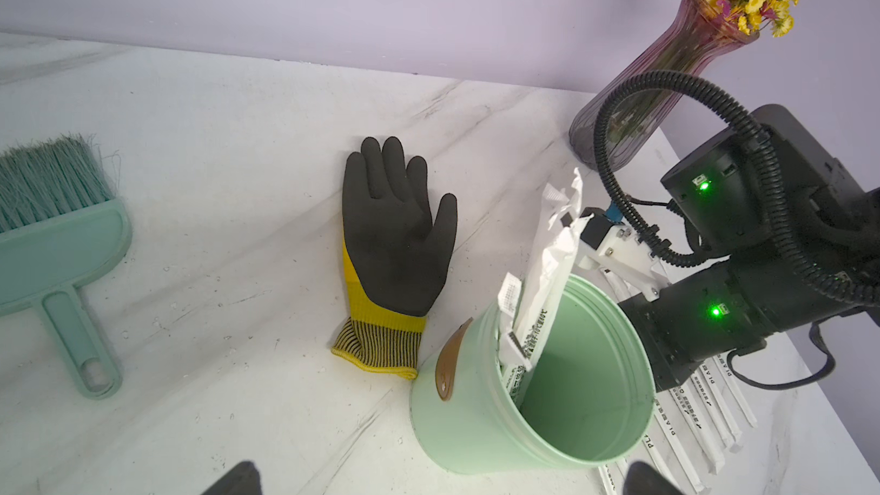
Q1. From the viewpoint of the camera, is the green hand brush at (x=31, y=220) to the right or left of the black-and-yellow rubber-coated work glove at (x=398, y=248)?
A1. left

Q2. The green hand brush at (x=31, y=220) stays where it is. Does the pale mint-green storage container at (x=579, y=385) need to move up or down in the image to get there?
A2. up

Q3. From the camera's view, does the black-and-yellow rubber-coated work glove at (x=398, y=248) sit to the right or to the left of the pale mint-green storage container at (x=579, y=385)?
A3. left

Q4. On the screen, to get to the black-and-yellow rubber-coated work glove at (x=398, y=248), which vertical direction does the pale mint-green storage container at (x=579, y=385) need to take?
A4. up

Q5. Would the gripper's fingertips be past the green hand brush at (x=31, y=220) after a 81 mm push forward? (Y/N)
A5. N

